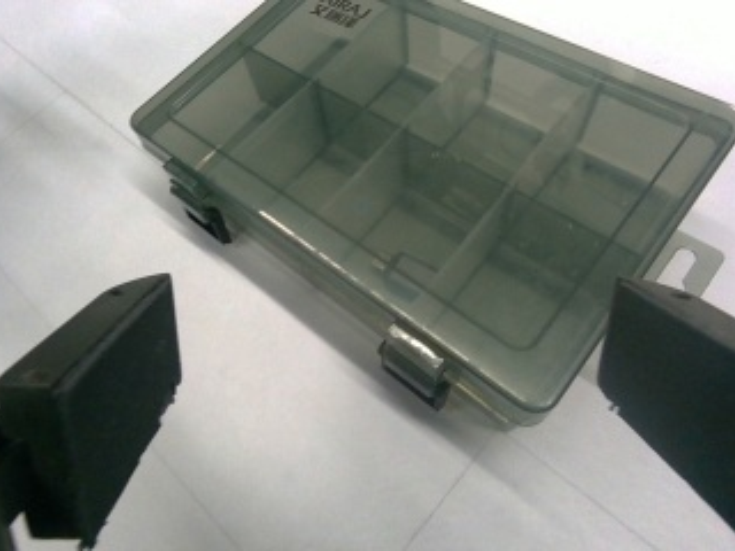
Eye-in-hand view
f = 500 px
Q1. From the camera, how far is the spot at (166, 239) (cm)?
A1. Approximately 23.5 centimeters.

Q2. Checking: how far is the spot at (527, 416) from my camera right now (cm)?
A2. About 14.1 centimeters.

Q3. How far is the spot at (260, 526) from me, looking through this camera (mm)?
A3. 176 millimeters, roughly.

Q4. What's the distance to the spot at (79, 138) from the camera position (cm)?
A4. It's roughly 27.2 centimeters from the lens.

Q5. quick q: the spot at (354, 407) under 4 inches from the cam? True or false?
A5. false

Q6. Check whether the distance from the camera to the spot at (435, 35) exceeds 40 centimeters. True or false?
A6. false

